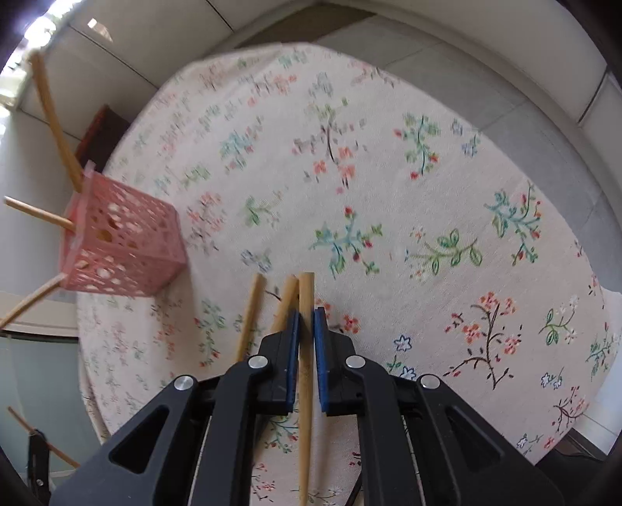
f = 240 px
As for the spot at (433, 121) and the spot at (510, 306), the farther away is the spot at (433, 121).
Out of the spot at (320, 351) and the spot at (450, 279), closest to the camera is the spot at (320, 351).
The photo places the spot at (411, 199) at a depth of 128 mm.
The spot at (238, 162) appears at a camera distance of 182 mm.
